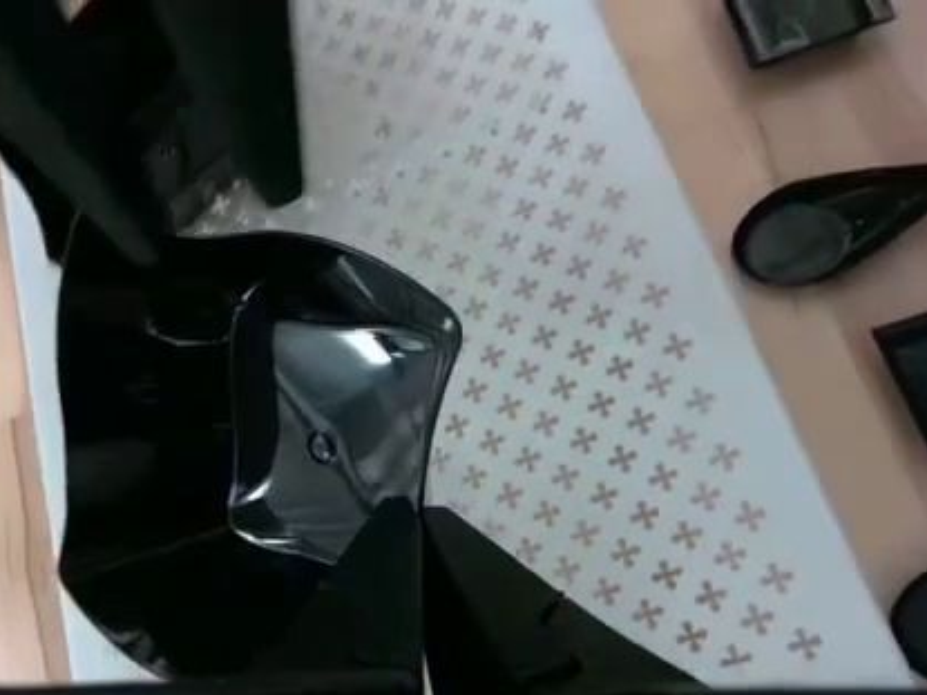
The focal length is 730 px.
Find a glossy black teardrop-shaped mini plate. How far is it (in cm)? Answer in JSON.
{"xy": [829, 215], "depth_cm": 31.9}
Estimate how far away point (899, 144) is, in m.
0.326
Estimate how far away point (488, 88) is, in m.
0.229
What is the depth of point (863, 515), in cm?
30.2
